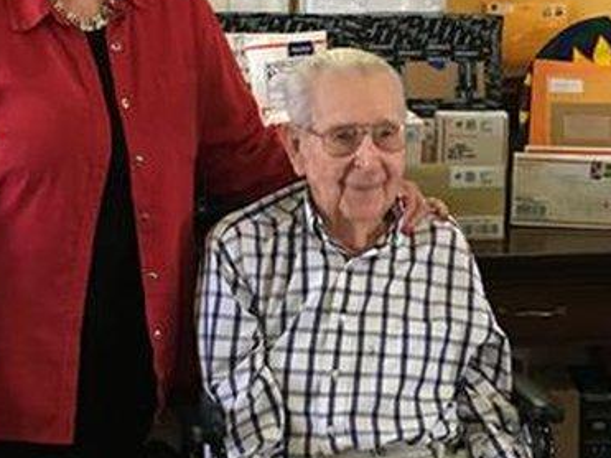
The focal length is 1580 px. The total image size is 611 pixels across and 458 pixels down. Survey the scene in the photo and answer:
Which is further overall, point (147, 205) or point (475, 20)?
point (475, 20)

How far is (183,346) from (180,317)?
52mm

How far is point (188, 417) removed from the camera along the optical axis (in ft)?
6.95

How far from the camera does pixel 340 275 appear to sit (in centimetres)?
209

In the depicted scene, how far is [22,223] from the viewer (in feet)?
6.40

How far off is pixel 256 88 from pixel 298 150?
16.3 inches

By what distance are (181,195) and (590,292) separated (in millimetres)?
740

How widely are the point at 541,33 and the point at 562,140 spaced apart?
34 centimetres

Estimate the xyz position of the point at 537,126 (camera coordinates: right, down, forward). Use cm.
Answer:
(39, -17, 264)

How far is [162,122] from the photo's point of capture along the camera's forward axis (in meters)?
2.05

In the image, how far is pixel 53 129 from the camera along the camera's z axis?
1.94m

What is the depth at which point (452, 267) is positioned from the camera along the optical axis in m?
2.12

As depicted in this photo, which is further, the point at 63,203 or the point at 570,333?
the point at 570,333

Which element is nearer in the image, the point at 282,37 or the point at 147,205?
the point at 147,205

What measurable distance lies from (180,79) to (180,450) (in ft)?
1.60

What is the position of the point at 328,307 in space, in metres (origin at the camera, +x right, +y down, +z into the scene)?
(0.03, 0.10, 2.08)

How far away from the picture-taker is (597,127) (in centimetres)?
262

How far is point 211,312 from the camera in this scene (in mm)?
2064

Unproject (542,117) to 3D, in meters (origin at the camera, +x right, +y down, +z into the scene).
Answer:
(0.40, -0.19, 2.64)

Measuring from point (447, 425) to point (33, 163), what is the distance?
635mm

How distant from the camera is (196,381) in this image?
218 centimetres
